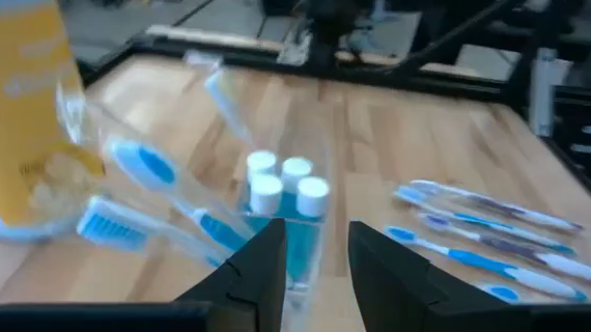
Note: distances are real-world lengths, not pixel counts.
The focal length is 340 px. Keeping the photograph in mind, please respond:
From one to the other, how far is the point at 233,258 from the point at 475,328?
0.162 feet

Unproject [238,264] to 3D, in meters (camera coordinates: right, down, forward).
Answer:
(-0.013, 0.022, 0.073)

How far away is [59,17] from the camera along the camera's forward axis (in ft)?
0.764

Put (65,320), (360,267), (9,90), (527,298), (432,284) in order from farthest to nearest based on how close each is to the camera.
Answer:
1. (527,298)
2. (9,90)
3. (360,267)
4. (432,284)
5. (65,320)

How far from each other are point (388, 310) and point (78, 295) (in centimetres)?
29.7

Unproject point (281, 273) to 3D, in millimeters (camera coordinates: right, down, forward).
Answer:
(-4, 29, 89)

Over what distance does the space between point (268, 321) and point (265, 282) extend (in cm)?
1.1

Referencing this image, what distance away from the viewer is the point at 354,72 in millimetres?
698

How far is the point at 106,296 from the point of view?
27.7 cm

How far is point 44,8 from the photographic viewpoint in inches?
8.76

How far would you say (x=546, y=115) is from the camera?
22.72 inches

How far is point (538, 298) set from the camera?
327 mm

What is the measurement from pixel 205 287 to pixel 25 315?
32mm

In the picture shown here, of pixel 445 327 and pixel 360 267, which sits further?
pixel 360 267

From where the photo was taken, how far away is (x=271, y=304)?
0.074 m

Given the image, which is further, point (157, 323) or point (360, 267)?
point (360, 267)

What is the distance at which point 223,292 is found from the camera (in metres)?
0.061

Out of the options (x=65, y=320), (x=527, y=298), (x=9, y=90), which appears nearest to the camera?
(x=65, y=320)

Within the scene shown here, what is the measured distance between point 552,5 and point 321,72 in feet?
1.255

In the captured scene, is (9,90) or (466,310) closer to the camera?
(466,310)

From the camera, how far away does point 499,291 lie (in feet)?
1.061

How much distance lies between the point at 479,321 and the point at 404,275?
0.024m

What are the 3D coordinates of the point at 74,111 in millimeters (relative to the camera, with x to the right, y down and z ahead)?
(-182, -45, 269)
